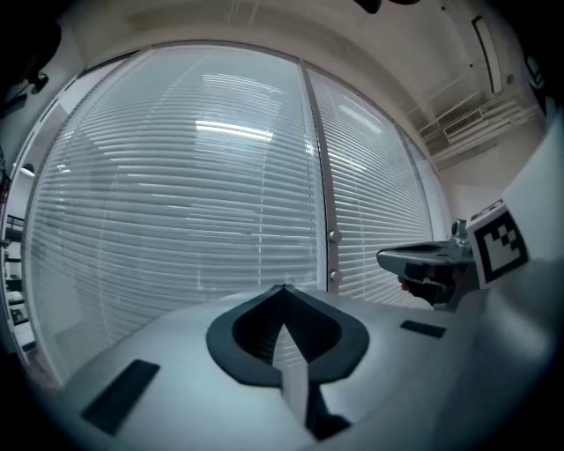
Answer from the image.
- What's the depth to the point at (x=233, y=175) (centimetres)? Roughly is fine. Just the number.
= 24
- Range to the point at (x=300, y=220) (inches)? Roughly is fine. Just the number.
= 11
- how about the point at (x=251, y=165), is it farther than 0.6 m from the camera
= no
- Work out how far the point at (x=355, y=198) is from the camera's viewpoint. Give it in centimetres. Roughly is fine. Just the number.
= 37
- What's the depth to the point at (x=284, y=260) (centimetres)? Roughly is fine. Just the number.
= 25
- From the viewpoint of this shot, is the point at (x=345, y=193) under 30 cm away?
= no
